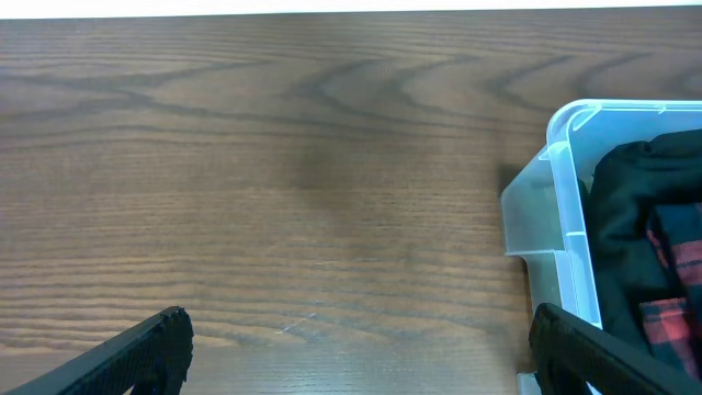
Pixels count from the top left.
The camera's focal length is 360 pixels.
The remaining forward travel before the fingers are even with the black garment near [649, 171] is 17 cm.
The Euclidean distance from the gripper fingertips to the container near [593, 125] is 23 cm.
The approach depth from the fingertips to the plaid cloth near [671, 314] is about 9 cm.
